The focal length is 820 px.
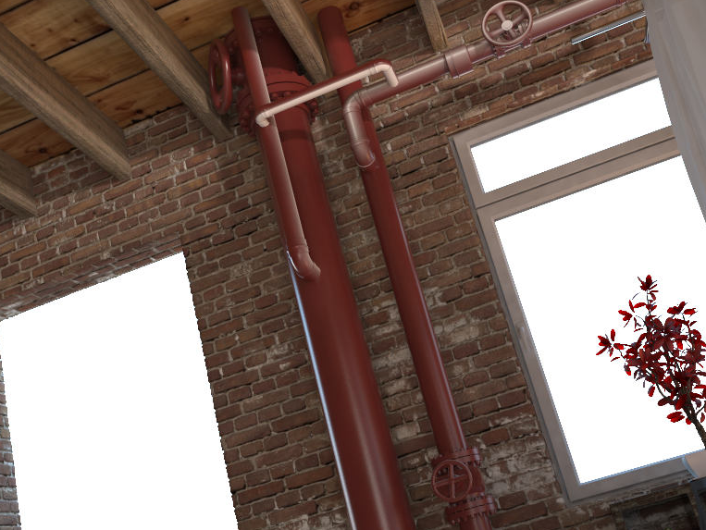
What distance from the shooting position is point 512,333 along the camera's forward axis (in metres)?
3.59

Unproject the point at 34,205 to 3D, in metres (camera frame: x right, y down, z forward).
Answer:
(-1.72, -0.31, 4.48)

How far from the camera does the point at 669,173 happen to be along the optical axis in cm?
359

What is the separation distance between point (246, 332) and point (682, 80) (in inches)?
94.9

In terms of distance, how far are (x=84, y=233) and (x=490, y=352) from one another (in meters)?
2.24

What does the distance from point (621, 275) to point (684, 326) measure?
342mm

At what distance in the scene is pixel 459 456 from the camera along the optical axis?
3.12 metres

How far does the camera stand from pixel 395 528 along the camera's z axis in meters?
3.10

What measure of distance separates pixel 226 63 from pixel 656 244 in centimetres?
208

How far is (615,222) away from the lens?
3.60 meters

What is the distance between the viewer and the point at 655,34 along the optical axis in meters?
2.11

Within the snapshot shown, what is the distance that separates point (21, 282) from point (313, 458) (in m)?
1.91

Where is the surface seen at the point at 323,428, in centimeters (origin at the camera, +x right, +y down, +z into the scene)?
(-13, 73, 362)

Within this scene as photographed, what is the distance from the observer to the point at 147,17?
3.64 m

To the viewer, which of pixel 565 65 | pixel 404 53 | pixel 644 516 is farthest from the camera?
pixel 404 53

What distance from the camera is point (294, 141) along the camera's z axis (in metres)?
3.77

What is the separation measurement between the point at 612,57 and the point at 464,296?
127 cm

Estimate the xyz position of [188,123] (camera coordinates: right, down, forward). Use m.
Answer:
(-0.86, -0.73, 4.34)

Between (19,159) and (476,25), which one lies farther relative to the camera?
(19,159)

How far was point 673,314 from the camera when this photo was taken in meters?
3.19

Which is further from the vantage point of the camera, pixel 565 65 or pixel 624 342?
pixel 565 65

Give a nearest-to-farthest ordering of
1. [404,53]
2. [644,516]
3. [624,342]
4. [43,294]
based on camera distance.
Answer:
1. [644,516]
2. [624,342]
3. [404,53]
4. [43,294]
